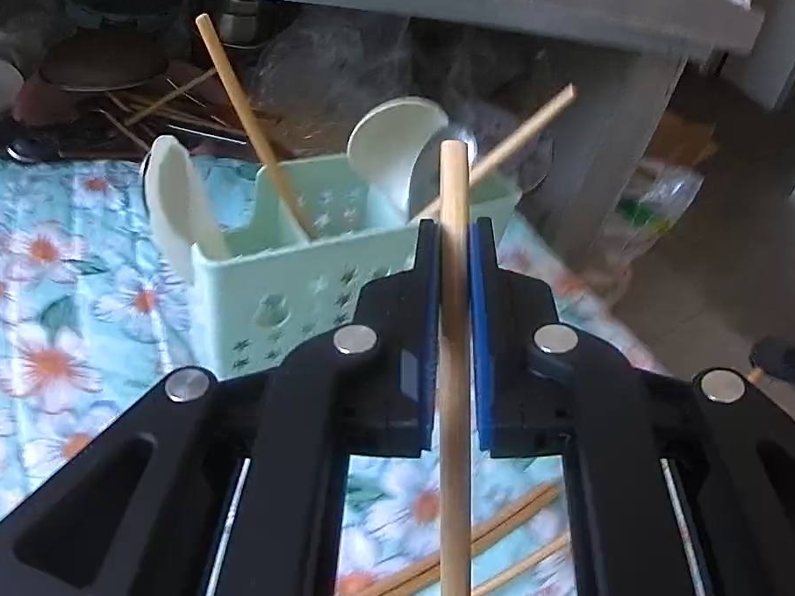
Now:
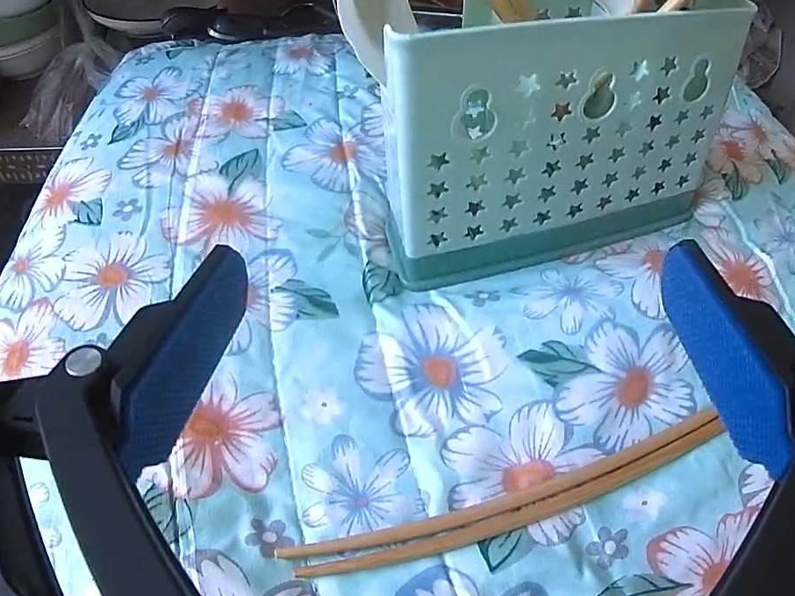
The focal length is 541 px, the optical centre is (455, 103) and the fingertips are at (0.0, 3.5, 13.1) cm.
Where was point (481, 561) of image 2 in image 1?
out of view
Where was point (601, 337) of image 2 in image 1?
[392, 469]
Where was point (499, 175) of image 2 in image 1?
[293, 347]
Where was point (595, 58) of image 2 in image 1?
[373, 257]
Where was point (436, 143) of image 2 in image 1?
[240, 333]
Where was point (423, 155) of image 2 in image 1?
[229, 343]
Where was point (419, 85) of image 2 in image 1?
[225, 298]
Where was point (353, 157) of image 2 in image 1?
[155, 306]
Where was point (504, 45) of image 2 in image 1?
[296, 261]
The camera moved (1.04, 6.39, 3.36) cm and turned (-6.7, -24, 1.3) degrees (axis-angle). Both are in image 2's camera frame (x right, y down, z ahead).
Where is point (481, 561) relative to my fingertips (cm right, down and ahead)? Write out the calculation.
Match in image 1: out of view, so can't triangulate
Estimated depth ≈ 14.7 cm
Right of the camera ≈ 0.9 cm
Down from the camera ≈ 17.1 cm
From the fingertips = (right, down, depth) − fingertips = (0.9, 17.1, 14.7) − (0.0, 3.5, 13.1) = (0.9, 13.6, 1.6) cm
Would closing now pinch that exact spot? no
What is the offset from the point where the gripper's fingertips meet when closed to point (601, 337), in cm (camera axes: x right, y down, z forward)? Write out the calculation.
Match in image 1: (392, 469)
Lens distortion: too large to triangulate
Estimated depth ≈ 22.9 cm
Right of the camera ≈ 6.8 cm
Down from the camera ≈ 10.9 cm
From the fingertips = (right, down, depth) − fingertips = (6.8, 10.9, 22.9) − (0.0, 3.5, 13.1) = (6.8, 7.4, 9.8) cm
Would closing now pinch that exact spot? no
